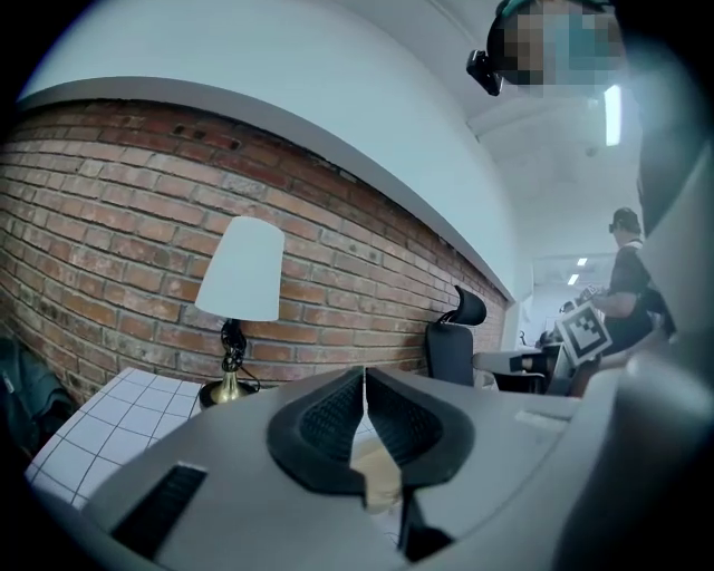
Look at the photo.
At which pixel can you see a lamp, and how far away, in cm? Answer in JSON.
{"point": [245, 272], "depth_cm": 24.3}
